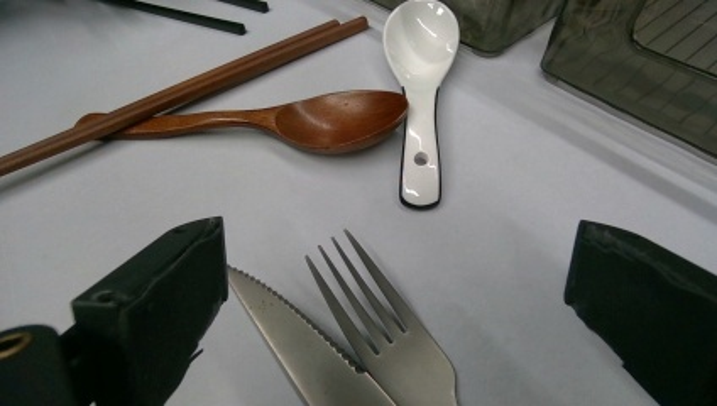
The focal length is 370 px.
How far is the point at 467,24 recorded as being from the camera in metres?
0.21

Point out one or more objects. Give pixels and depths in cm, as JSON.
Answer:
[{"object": "knife", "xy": [295, 337], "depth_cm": 12.5}]

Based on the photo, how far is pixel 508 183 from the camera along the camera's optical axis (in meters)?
0.16

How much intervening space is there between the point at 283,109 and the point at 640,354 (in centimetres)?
16.3

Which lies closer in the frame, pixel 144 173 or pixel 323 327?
pixel 323 327

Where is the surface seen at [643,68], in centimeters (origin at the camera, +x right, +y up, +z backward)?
(12.3, 5.8, -15.7)

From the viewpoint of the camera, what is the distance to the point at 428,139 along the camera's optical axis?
16.5cm

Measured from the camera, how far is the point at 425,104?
17.6 cm

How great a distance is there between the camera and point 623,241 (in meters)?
0.07

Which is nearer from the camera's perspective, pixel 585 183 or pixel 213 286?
pixel 213 286

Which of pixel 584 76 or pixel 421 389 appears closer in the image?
pixel 421 389

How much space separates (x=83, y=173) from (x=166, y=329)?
0.17 m

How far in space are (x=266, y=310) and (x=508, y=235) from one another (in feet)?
0.31

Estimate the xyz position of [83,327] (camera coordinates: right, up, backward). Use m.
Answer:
(-0.040, -0.018, -0.053)

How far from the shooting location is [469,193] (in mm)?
157

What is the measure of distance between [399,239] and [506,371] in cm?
5.8

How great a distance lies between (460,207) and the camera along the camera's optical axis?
15.3cm

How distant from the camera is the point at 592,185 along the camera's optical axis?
152 millimetres
